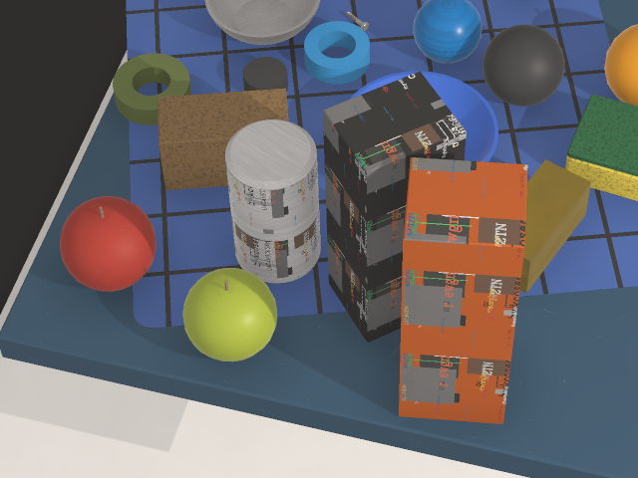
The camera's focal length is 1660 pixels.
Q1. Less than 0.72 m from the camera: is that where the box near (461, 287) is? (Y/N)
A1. N

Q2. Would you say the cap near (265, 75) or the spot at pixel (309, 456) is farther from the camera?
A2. My answer is the spot at pixel (309, 456).

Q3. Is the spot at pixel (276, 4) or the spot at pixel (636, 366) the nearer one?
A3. The spot at pixel (636, 366), by the look of it.

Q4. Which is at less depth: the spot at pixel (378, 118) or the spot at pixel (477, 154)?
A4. The spot at pixel (378, 118).

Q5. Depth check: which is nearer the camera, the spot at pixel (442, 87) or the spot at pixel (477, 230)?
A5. the spot at pixel (477, 230)

